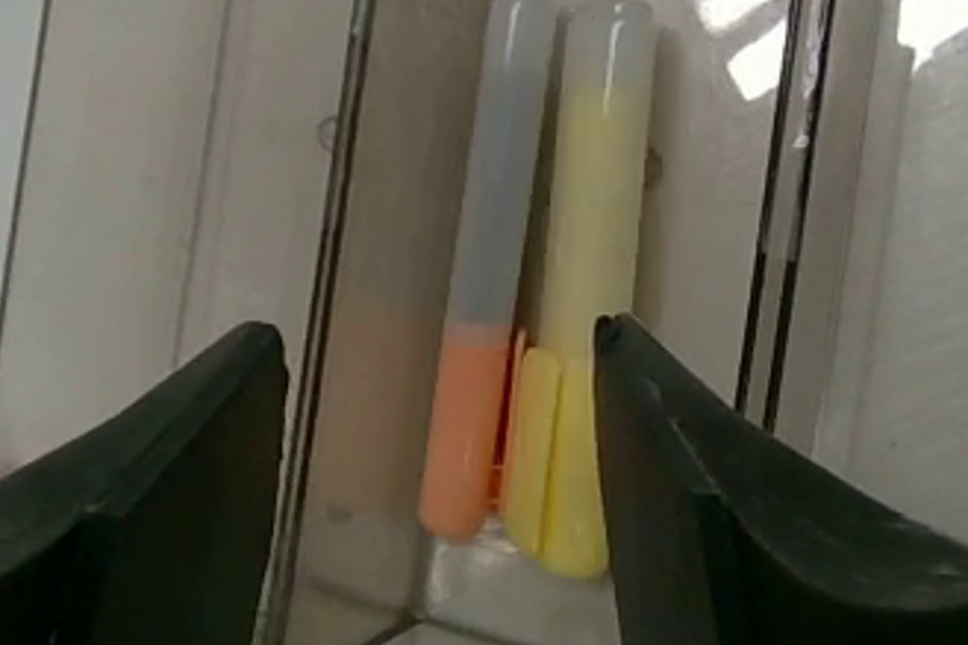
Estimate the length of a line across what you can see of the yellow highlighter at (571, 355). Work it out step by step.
Physical size ≈ 11.4 cm
Edge pixels: (549, 567), (608, 2)
Size in pixels = √((608 - 549)² + (567 - 2)²) = 568 px
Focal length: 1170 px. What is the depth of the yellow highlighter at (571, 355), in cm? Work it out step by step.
Distance from the camera = focal length · physical size / size in pixels = 1170 · 11.4 / 568 = 23.5 cm
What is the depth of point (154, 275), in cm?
30.5
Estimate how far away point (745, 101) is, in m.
0.243
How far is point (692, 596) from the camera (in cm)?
8.2
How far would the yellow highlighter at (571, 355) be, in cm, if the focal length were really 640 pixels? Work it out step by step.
Distance from the camera = focal length · physical size / size in pixels = 640 · 11.4 / 568 = 12.8 cm
